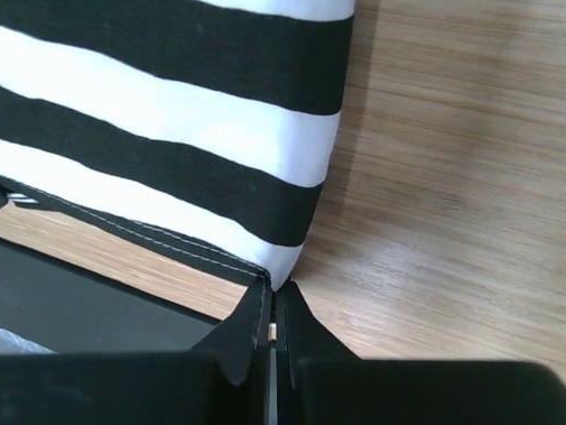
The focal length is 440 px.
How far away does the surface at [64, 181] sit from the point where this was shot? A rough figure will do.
From where the picture was taken, the surface at [64, 181] is about 15 cm away.
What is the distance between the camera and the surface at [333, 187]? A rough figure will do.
From the lens, the surface at [333, 187] is about 12 cm away.
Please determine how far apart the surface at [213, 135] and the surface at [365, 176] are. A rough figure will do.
The surface at [213, 135] and the surface at [365, 176] are 4 cm apart.
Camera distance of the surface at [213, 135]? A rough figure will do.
The depth at the surface at [213, 135] is 11 cm.
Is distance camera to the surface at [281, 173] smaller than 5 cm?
No
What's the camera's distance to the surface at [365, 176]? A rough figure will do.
From where the picture was taken, the surface at [365, 176] is about 11 cm away.
